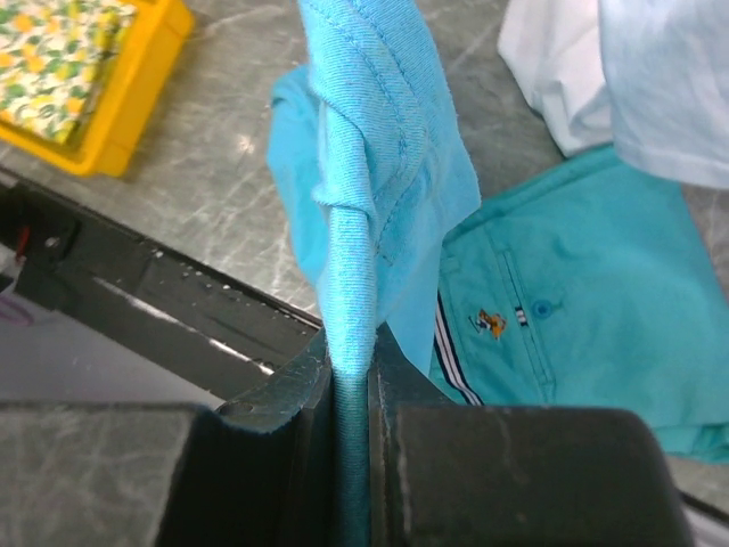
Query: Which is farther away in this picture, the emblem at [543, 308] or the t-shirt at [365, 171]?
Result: emblem
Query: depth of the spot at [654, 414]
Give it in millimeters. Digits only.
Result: 389
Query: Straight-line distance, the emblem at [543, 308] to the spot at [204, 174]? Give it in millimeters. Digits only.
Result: 403
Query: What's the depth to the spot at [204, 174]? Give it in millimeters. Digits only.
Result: 526
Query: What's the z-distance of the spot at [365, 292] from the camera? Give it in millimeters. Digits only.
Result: 101
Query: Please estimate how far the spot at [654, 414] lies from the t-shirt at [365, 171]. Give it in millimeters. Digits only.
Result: 408
